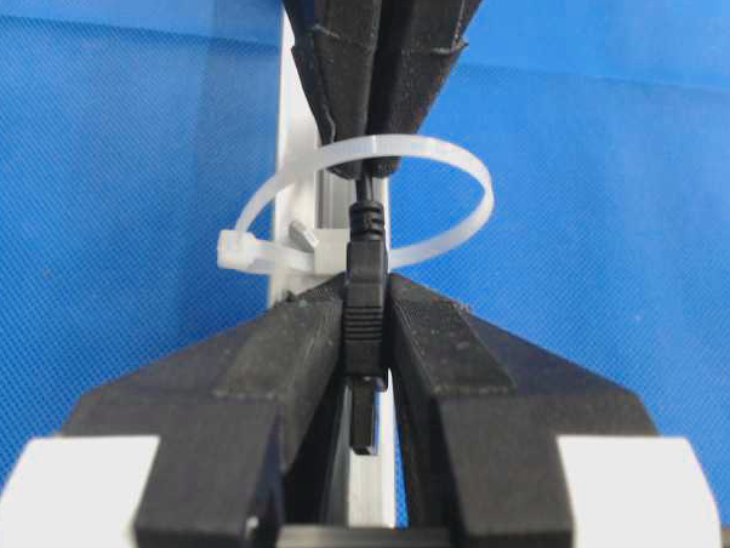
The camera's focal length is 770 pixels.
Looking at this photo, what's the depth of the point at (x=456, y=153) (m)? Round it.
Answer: 0.15 m
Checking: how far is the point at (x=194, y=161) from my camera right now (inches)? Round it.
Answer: 9 in
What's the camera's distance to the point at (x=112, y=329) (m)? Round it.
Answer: 0.20 m
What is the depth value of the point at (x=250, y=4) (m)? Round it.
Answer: 0.25 m
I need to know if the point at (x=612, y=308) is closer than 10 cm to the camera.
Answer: no
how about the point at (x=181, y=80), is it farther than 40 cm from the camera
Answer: no
